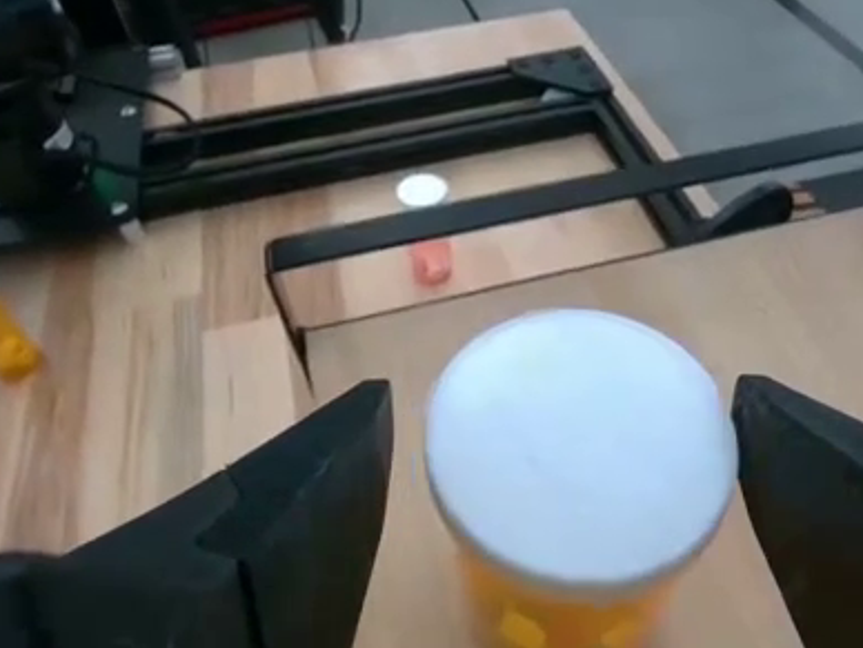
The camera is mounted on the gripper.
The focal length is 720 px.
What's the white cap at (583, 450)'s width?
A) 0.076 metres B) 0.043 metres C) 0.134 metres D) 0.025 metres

B

